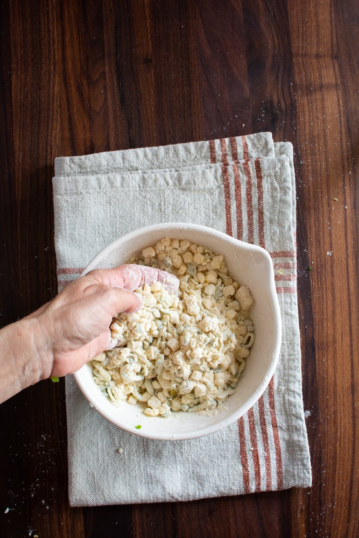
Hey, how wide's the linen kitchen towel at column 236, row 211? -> 277 millimeters
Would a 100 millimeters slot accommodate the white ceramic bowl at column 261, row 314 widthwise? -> no
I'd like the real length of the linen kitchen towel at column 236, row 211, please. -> 415 millimeters
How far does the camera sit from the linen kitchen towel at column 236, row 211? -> 831 millimeters
